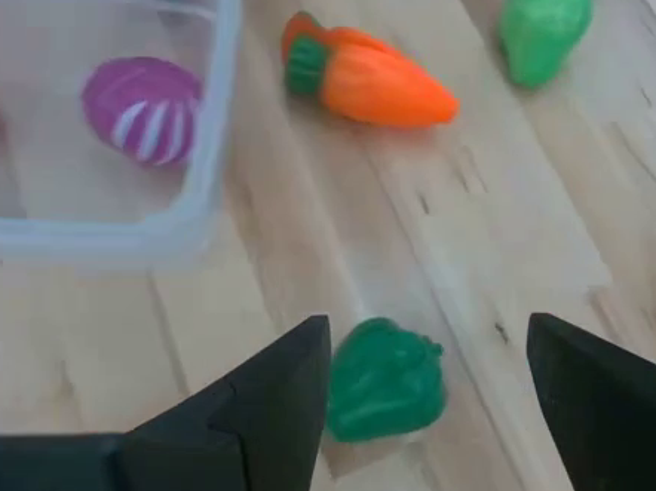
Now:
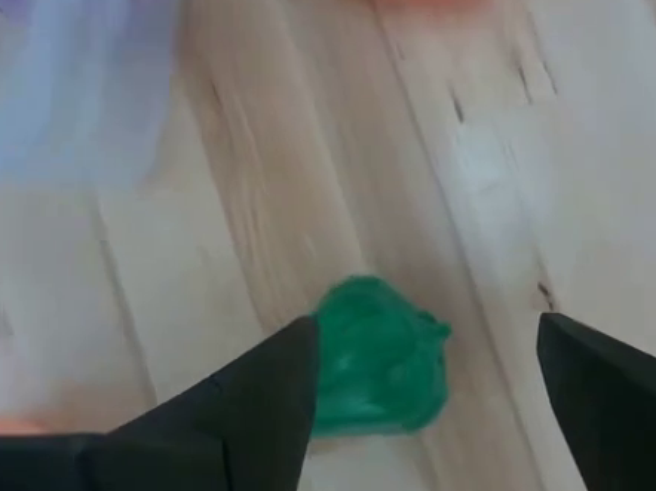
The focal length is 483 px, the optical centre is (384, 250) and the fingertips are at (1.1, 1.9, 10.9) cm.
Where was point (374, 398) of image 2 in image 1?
[392, 404]
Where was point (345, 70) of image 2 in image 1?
[343, 184]
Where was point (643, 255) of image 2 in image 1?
[559, 297]
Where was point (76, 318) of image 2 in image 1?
[133, 372]
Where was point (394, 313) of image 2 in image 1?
[401, 340]
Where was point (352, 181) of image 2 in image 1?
[353, 257]
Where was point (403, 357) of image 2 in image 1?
[411, 371]
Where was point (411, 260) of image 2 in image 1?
[402, 309]
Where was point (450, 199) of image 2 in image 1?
[424, 266]
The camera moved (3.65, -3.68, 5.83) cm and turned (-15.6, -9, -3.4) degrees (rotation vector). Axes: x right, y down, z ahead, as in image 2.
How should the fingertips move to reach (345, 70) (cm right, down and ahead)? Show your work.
Same point in image 1: (343, 184)
Lens distortion: small
With the camera's turn undone = (343, 184) rotated by (15.6, 9, 3.4) degrees = (428, 41)
Disparity in x = 428 - 345 = 83 px
Pixels from centre = 428 - 384 = 44 px
Depth = (focal length · move right - pixels from centre · move ahead) / disparity = (483 · 3.65 - 44 · 5.83) / 83 = (1762.95 - 256.52) / 83 = 1506.43 / 83 = 18.1 cm
Right of the camera = (x - centre x) · depth / focal length = (345 - 384) · 18.1 / 483 = -1.5 cm
Down from the camera = (y - centre y) · depth / focal length = (70 - 250) · 18.1 / 483 = -6.7 cm
From the fingertips = (right, down, depth) - fingertips = (-1.5, -6.7, 18.1) - (1.1, 1.9, 10.9) = (-2.6, -8.6, 7.2) cm
Between the fingers? no
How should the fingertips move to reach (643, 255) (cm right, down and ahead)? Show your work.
Same point in image 1: (559, 297)
Lens distortion: small
With the camera's turn undone = (559, 297) rotated by (15.6, 9, 3.4) degrees = (654, 177)
Disparity in y = 177 - 255 = -78 px
Pixels from centre = 177 - 250 = -73 px
Depth = (focal length · move down - pixels from centre · move ahead) / disparity = (483 · (-3.68) - (-73) · 5.83) / (-78) = (-1777.44 - (-425.59)) / (-78) = -1351.85 / (-78) = 17.3 cm
Right of the camera = (x - centre x) · depth / focal length = (643 - 384) · 17.3 / 483 = 9.3 cm
Down from the camera = (y - centre y) · depth / focal length = (255 - 250) · 17.3 / 483 = 0.2 cm
From the fingertips = (right, down, depth) - fingertips = (9.3, 0.2, 17.3) - (1.1, 1.9, 10.9) = (8.2, -1.7, 6.4) cm
Between the fingers? no
